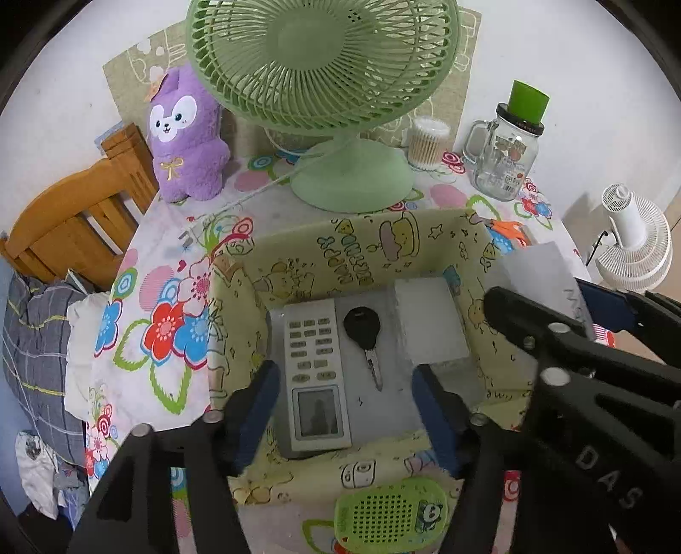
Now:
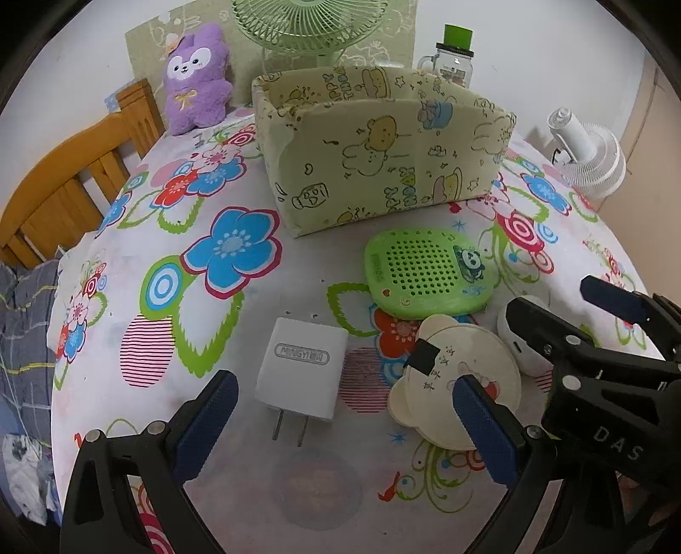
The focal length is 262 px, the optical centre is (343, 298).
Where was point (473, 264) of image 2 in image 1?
[431, 517]
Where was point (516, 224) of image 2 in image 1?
hidden
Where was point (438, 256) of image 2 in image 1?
[400, 512]
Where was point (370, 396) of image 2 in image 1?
out of view
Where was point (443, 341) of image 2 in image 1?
out of view
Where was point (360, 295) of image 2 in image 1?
[327, 530]
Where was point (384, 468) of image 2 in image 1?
out of view
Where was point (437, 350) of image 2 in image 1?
out of view
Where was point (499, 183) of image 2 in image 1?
hidden
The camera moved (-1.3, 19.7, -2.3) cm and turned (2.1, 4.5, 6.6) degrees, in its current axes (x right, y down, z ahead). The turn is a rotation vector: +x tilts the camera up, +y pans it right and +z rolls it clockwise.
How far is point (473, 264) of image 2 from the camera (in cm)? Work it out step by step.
Match in image 1: (431, 517)
Lens distortion: too large to triangulate
Depth by eye ~ 16.8 cm
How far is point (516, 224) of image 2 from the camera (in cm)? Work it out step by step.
Match in image 1: hidden, so can't triangulate
Depth by eye ~ 20.7 cm
